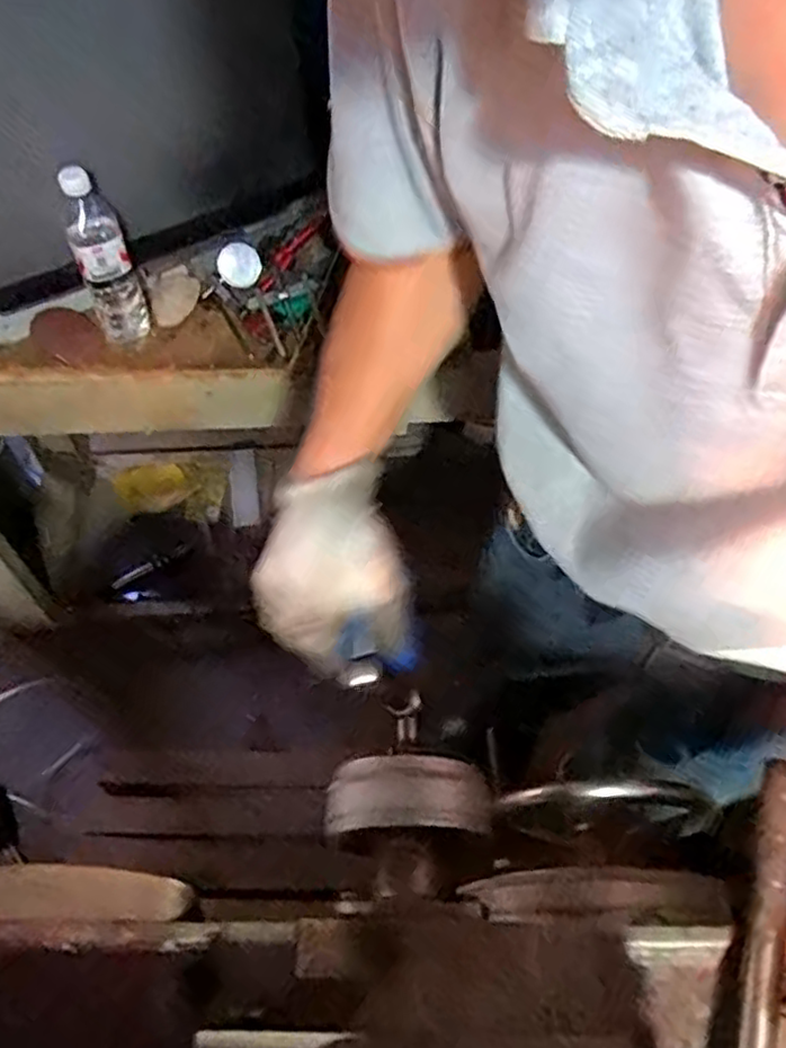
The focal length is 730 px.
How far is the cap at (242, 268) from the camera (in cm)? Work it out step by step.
Endpoints: (239, 241), (239, 290)
True size ~ 6.6 cm
Size in pixels = 290 - 241 = 49 px
Distance from the camera = focal length * true size / size in pixels = 730 * 6.6 / 49 = 98.3 cm
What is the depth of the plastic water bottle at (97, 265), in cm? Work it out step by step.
Endpoints: (69, 164), (134, 344)
True size ~ 24.0 cm
Size in pixels = sqrt((134 - 69)**2 + (344 - 164)**2) = 191 px
Distance from the camera = focal length * true size / size in pixels = 730 * 24.0 / 191 = 91.7 cm
